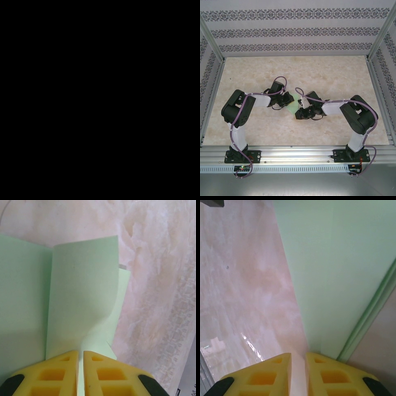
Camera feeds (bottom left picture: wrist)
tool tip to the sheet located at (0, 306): 57 millimeters.
